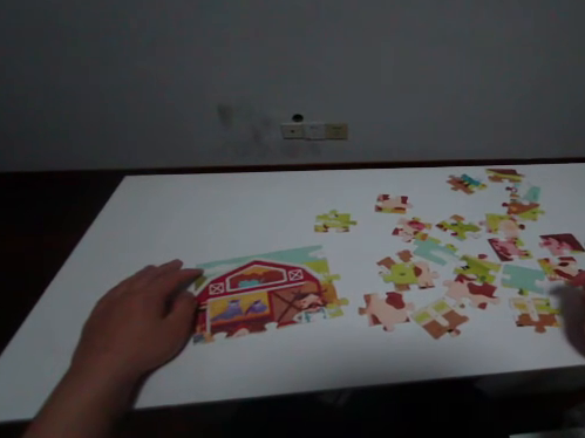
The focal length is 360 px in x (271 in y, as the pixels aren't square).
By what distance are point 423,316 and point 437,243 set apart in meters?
0.140

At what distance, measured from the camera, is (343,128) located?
1.415 metres

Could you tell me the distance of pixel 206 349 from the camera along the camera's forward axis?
1.323ft

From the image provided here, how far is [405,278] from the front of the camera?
0.424 metres

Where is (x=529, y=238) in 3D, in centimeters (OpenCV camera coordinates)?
(32.8, 3.4, 43.9)

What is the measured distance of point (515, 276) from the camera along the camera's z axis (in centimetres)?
39.3

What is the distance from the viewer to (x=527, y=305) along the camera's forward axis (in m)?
0.360

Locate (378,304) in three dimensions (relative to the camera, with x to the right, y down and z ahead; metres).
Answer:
(0.099, 0.131, 0.404)

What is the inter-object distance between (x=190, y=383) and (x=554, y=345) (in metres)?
0.372

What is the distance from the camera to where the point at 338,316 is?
1.318 ft

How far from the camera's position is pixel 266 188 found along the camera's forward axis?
670mm

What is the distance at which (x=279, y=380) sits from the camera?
1.153ft

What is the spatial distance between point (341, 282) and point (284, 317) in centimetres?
8.4

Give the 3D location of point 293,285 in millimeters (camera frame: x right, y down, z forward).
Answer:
(4, 107, 450)

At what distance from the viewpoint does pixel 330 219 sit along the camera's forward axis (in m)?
0.534
